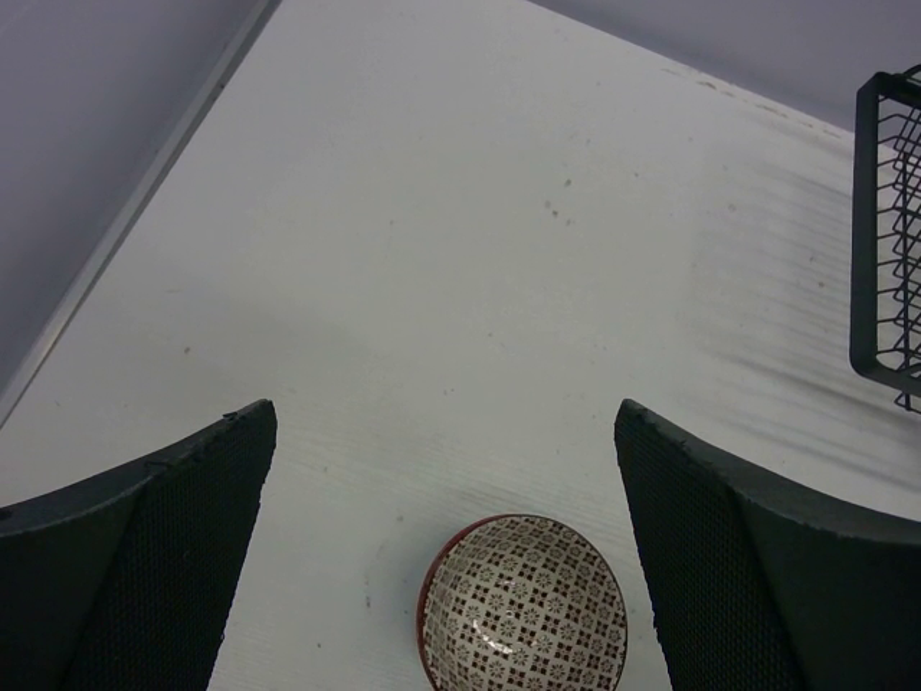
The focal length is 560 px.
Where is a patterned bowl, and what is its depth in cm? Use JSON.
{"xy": [523, 611], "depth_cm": 35.7}
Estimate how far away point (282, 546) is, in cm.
36.6
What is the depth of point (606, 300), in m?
0.473
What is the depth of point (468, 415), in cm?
41.8
